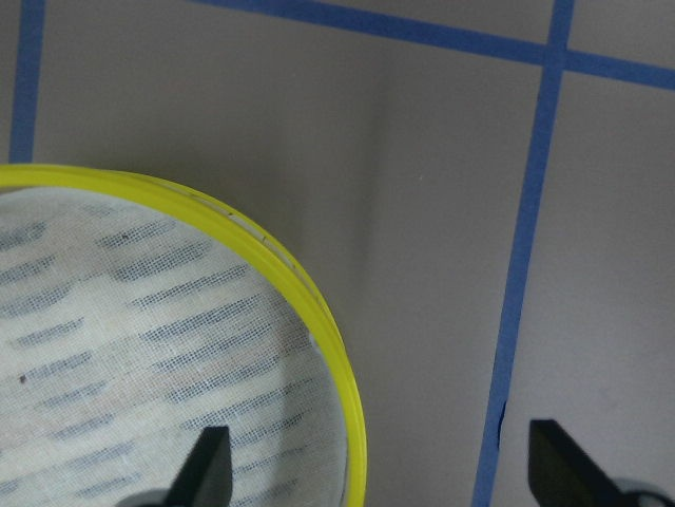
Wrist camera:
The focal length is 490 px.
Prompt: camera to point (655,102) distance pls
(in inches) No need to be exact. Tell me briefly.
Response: Its depth is about 9in.

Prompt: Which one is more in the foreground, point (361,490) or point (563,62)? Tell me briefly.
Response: It's point (361,490).

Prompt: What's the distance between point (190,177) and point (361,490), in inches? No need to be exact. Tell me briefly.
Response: roughly 6in

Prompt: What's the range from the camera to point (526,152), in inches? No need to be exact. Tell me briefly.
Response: I'd say 9in.

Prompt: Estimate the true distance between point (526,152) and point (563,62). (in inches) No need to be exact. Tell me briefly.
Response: 2in or so.

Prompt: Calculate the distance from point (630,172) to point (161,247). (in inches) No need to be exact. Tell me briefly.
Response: 9in or so.

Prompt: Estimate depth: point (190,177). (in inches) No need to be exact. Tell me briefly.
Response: Approximately 9in.

